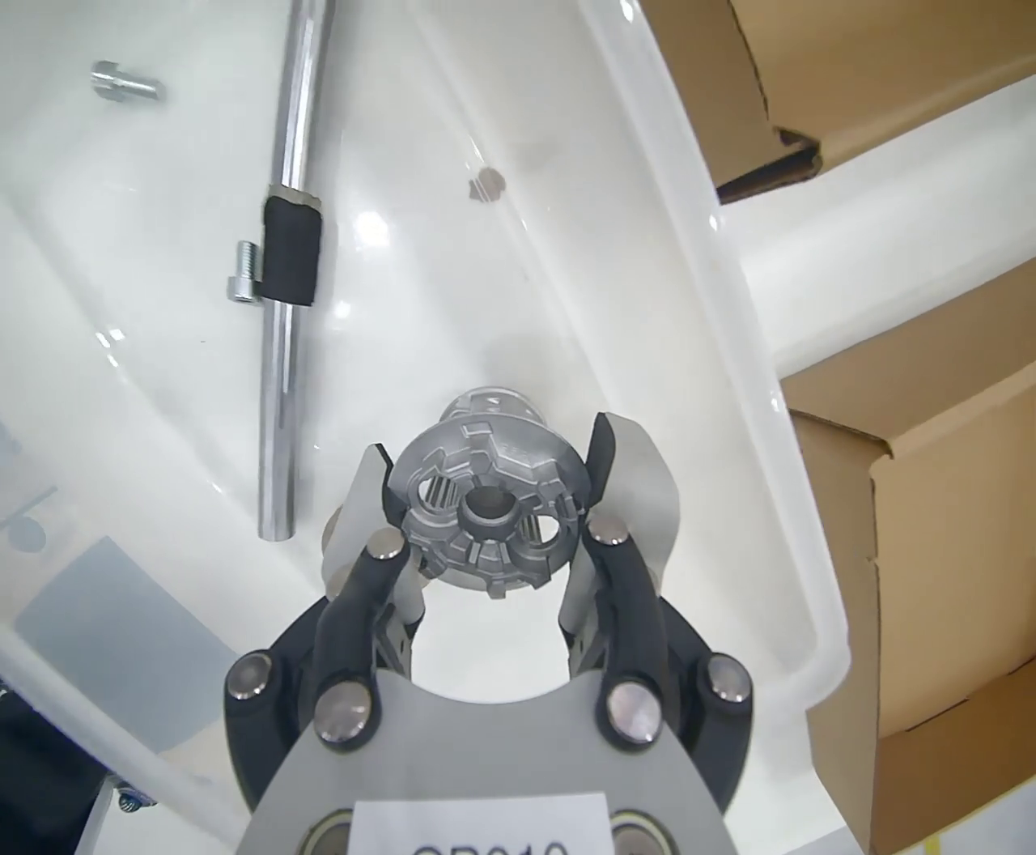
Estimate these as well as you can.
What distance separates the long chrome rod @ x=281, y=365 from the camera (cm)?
About 15cm
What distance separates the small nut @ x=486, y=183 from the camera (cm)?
About 15cm
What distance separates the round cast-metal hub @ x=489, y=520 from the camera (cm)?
About 11cm
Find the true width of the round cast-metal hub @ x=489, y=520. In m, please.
About 0.05m
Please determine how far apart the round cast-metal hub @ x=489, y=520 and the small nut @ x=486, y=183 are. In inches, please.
About 5in
